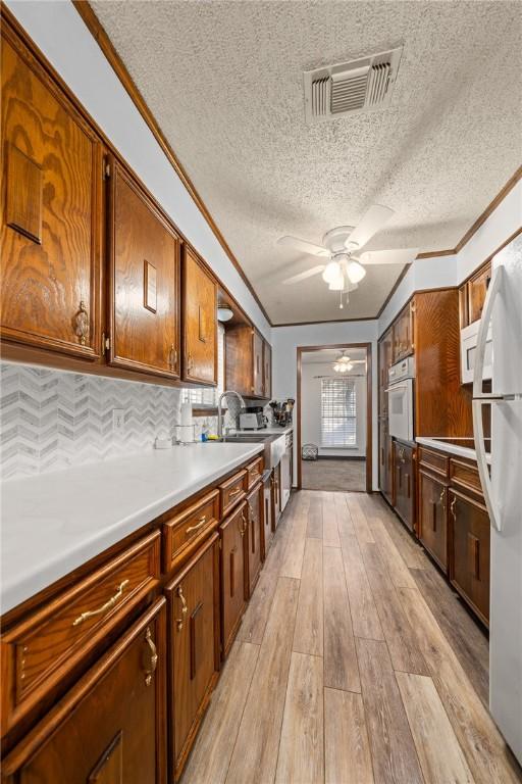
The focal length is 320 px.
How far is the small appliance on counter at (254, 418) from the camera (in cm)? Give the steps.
Edge pixels: (239, 419), (265, 419)
True size ≈ 30.8 cm
Apparent size = 265 - 239 = 26 px
Distance from the camera = focal length * true size / apparent size = 320 * 30.8 / 26 = 379.1 cm
